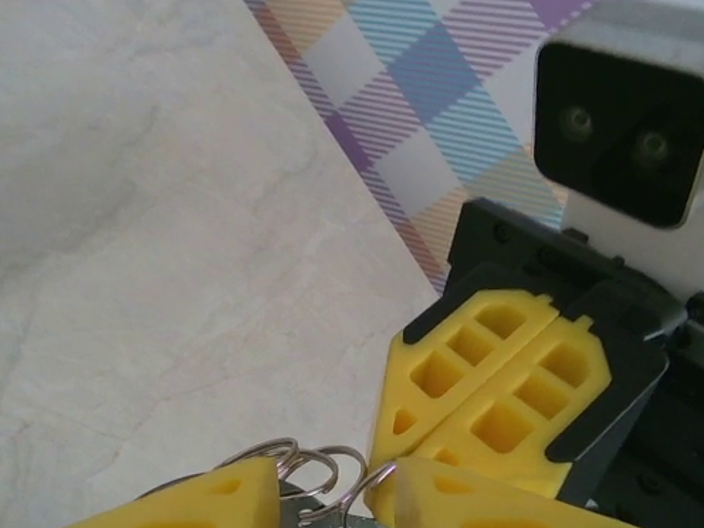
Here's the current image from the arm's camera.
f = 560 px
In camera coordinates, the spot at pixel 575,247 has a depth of 16.1 cm.
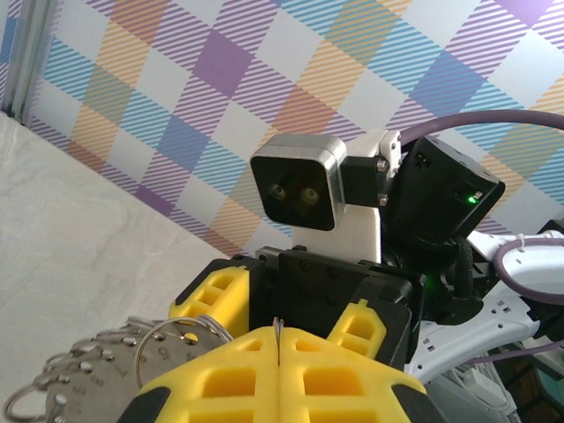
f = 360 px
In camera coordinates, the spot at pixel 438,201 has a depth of 21.1 cm.
